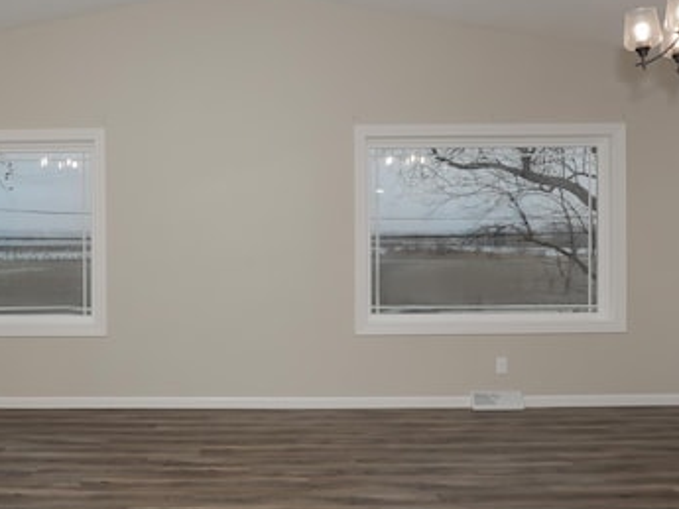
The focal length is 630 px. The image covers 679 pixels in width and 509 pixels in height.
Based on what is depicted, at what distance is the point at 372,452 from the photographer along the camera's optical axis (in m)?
3.77

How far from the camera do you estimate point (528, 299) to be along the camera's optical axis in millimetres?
4979

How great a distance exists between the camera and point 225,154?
172 inches

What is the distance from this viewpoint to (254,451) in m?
3.70

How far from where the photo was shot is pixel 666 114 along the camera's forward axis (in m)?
4.80

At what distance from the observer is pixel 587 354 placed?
4.87 metres

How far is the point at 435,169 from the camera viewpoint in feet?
15.7

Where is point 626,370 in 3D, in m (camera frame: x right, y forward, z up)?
(1.99, 4.91, -0.80)

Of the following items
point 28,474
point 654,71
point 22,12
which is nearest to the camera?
point 28,474

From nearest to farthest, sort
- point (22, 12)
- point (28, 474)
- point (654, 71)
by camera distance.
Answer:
point (28, 474)
point (22, 12)
point (654, 71)

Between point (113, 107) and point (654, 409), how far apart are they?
4.36 meters

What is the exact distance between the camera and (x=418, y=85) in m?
4.55

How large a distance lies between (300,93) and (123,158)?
1.36 metres

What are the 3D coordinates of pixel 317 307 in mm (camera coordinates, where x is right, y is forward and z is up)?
(-173, 4539, -369)

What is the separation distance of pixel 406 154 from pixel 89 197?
238 centimetres

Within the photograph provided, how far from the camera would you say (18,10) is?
12.7ft

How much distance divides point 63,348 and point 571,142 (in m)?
3.98

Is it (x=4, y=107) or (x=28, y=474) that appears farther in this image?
(x=4, y=107)

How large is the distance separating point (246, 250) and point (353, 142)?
1086 mm

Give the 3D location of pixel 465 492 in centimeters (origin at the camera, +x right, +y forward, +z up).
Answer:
(59, 332, -115)

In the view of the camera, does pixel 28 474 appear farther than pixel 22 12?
No

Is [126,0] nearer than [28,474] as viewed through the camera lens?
No

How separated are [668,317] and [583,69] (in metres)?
1.86
